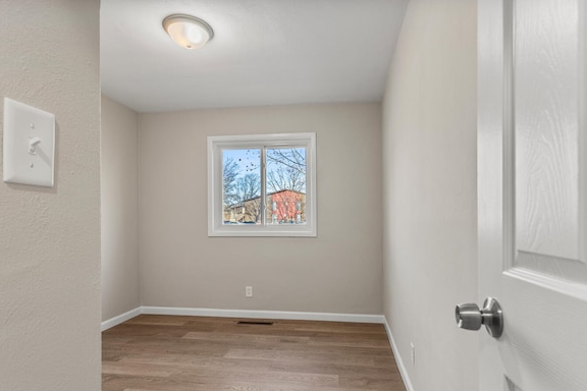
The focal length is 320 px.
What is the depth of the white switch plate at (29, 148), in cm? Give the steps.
Edge pixels: (30, 105), (27, 185)
Physical size ≈ 13.5 cm
Size in the image = √((30 - 27)² + (185 - 105)²) = 80 px
Distance = focal length × physical size / size in the image = 320 × 13.5 / 80 = 54.0 cm
